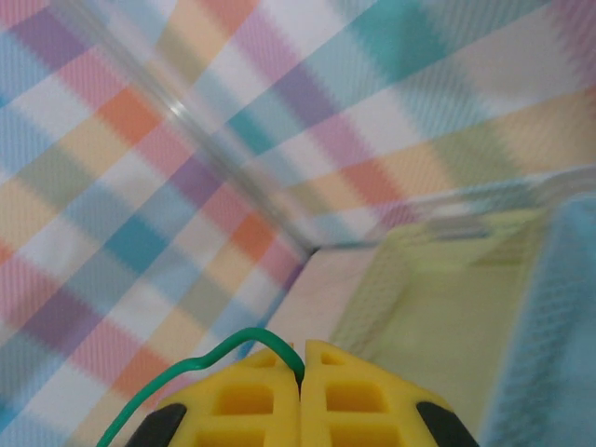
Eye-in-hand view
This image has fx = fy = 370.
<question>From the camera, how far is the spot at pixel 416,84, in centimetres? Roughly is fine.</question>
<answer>43</answer>
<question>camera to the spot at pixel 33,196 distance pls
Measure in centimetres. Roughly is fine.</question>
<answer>60</answer>
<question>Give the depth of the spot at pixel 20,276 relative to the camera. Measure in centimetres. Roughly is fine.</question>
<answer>58</answer>
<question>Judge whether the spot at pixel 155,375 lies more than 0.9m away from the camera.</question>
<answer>no</answer>
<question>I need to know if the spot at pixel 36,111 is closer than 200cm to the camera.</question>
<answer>yes</answer>
